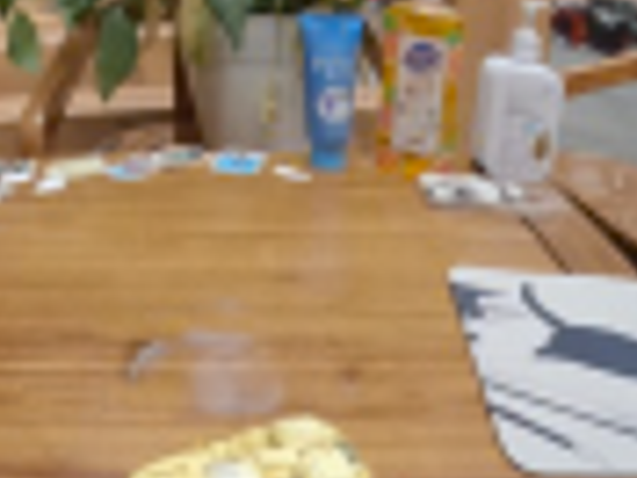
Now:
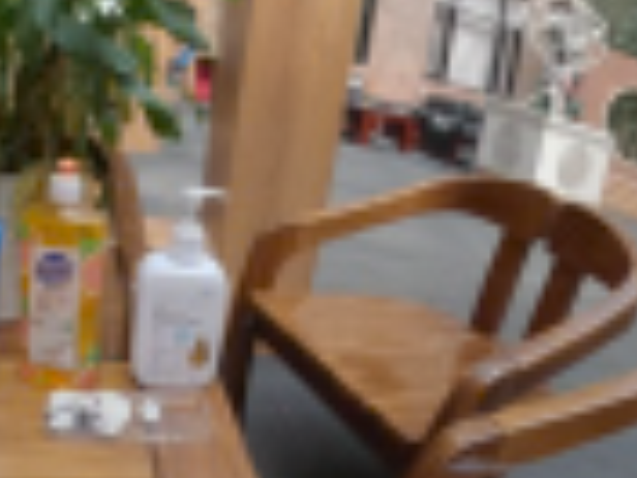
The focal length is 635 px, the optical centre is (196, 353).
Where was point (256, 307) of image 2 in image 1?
hidden
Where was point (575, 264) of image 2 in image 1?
out of view
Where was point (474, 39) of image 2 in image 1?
out of view
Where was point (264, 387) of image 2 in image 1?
hidden
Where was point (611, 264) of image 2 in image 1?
out of view
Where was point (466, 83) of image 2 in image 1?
out of view
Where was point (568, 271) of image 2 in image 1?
out of view
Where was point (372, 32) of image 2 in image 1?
out of view
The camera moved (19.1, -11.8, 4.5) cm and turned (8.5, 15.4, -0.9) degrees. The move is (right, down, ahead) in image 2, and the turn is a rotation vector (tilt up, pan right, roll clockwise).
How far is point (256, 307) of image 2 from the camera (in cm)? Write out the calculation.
Same point in image 1: hidden, so can't triangulate
Estimated depth ≈ 128.4 cm
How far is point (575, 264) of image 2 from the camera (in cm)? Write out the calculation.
Same point in image 1: out of view, so can't triangulate
Estimated depth ≈ 113.5 cm
